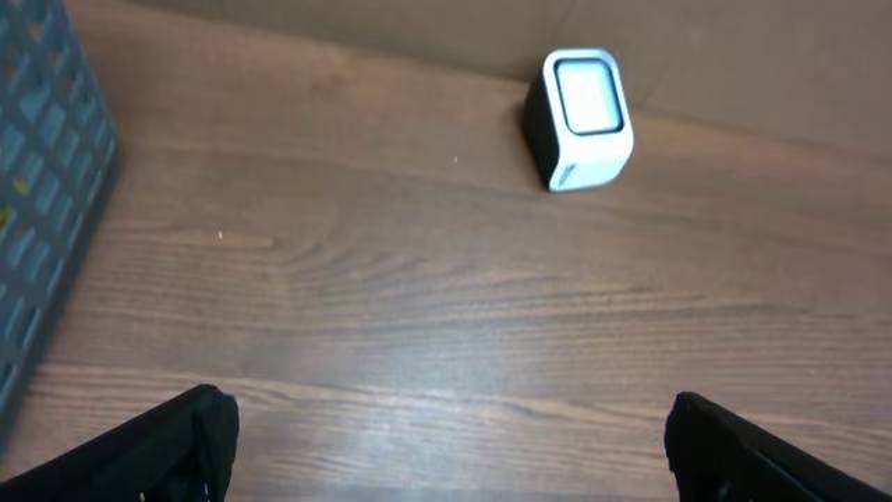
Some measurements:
To line the gripper up with the grey-blue plastic basket @ [57, 127], it needs to move 9.6 inches left.
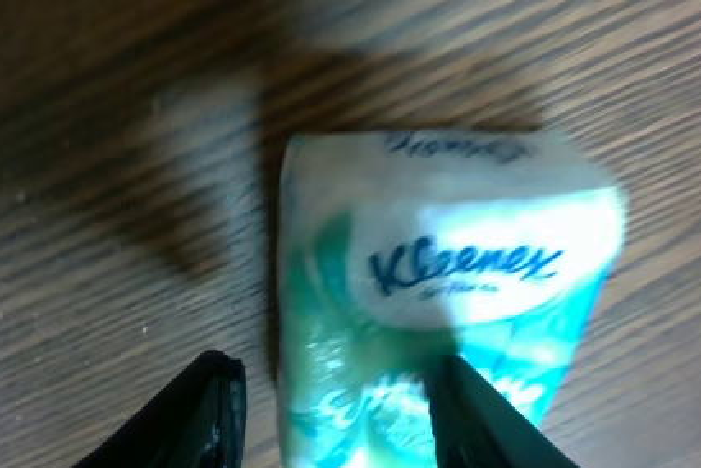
To line the gripper up with the Kleenex pack @ [453, 225], it needs to move 0.7 inches right.
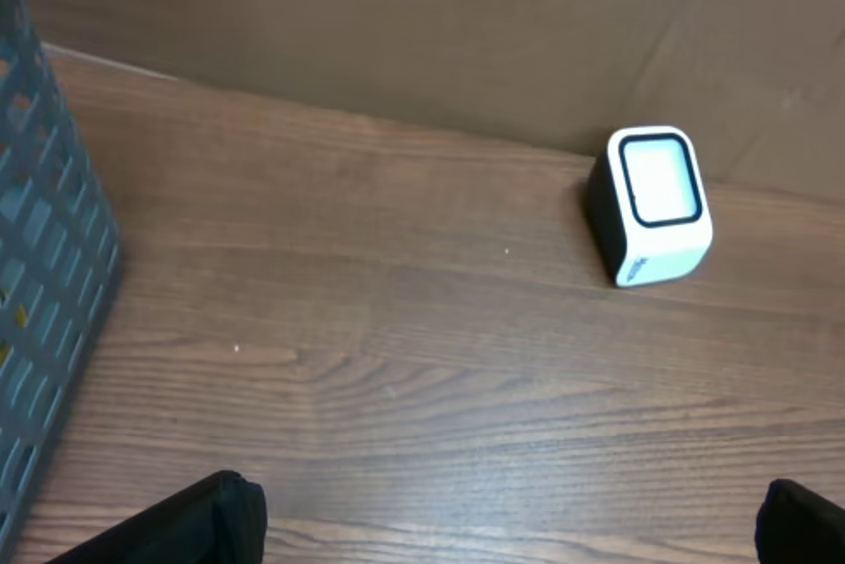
To line the gripper up with the grey-blue plastic basket @ [40, 266], it needs to move 9.8 inches left.
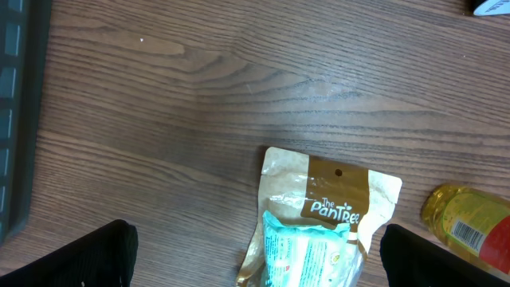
To line the gripper up with the brown PanTree pouch @ [317, 191], it needs to move 2.3 inches right.
